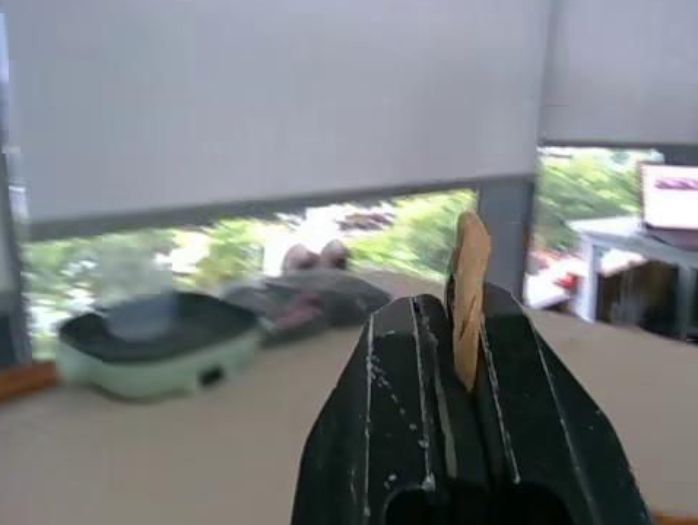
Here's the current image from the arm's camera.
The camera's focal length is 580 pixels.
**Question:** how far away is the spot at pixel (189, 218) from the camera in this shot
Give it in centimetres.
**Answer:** about 90.3 centimetres

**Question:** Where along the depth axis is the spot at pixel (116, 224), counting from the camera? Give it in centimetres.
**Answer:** about 82.7 centimetres

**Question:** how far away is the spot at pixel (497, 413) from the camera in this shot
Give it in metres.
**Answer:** about 0.062 metres

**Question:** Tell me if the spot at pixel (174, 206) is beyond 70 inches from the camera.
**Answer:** no

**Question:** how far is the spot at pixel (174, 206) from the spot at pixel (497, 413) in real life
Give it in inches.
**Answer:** about 34.5 inches

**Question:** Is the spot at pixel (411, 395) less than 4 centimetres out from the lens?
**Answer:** no

